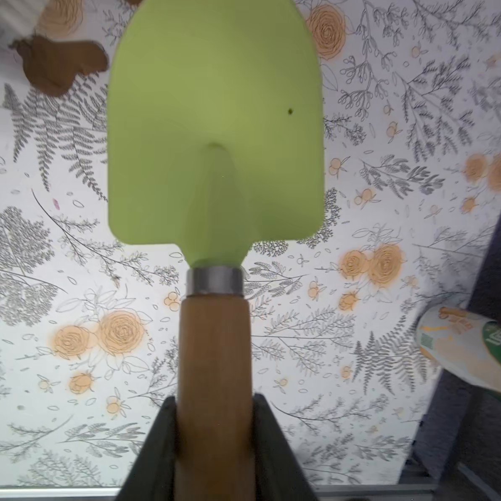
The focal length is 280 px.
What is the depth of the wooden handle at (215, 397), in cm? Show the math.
Real size ≈ 1.9 cm
Edges: (177, 397), (251, 397)
Size in pixels = 251 − 177 = 74 px
Depth = focal length × real size / size in pixels = 280 × 1.9 / 74 = 7.2 cm
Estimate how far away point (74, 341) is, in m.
0.25
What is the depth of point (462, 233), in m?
0.33
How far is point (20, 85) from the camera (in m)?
0.20
